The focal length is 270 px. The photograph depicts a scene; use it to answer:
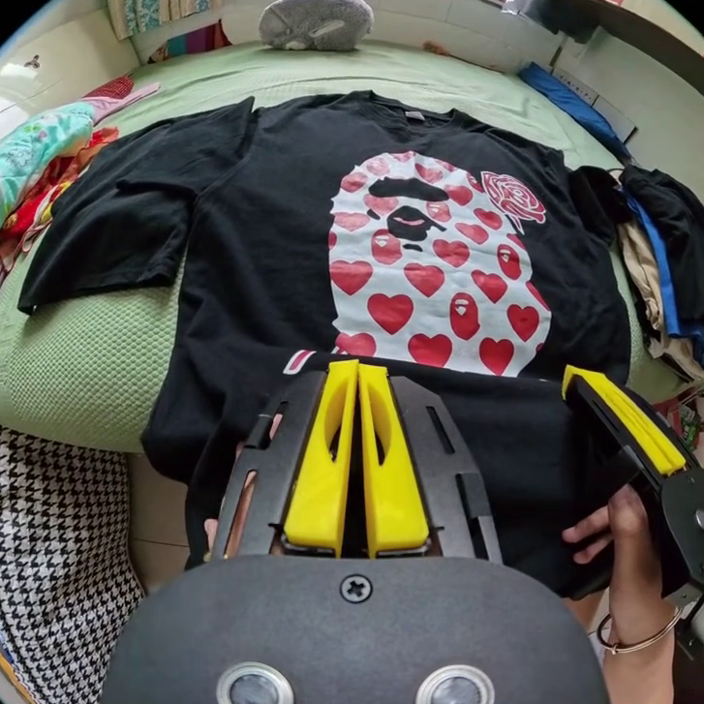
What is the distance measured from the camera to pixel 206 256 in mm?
267

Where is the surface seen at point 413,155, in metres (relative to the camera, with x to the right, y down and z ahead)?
(0.091, -0.304, 0.354)

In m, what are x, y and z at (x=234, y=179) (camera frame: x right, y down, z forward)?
(-0.147, -0.220, 0.290)

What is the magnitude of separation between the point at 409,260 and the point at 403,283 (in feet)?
0.107

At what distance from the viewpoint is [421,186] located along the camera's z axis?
0.330 m

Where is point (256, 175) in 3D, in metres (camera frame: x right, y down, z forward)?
(-0.123, -0.229, 0.301)

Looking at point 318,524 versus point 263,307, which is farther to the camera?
point 263,307

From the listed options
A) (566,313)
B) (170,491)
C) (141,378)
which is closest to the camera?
(141,378)

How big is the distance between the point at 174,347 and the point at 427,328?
25.1cm

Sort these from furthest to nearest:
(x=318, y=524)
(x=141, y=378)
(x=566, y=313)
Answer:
(x=566, y=313)
(x=141, y=378)
(x=318, y=524)

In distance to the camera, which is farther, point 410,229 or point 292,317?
point 410,229

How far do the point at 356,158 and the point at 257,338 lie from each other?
29.6cm

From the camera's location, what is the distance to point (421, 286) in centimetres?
26.6

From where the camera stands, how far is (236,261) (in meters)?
0.264

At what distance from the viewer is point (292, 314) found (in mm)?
255

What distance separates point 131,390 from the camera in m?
0.231

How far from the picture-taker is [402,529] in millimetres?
59

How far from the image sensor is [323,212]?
0.976ft

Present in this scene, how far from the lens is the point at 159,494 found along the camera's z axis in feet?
1.945

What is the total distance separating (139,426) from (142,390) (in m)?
0.044

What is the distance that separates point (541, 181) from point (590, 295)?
0.231 m

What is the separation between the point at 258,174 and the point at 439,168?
0.256m

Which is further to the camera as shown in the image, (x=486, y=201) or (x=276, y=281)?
(x=486, y=201)
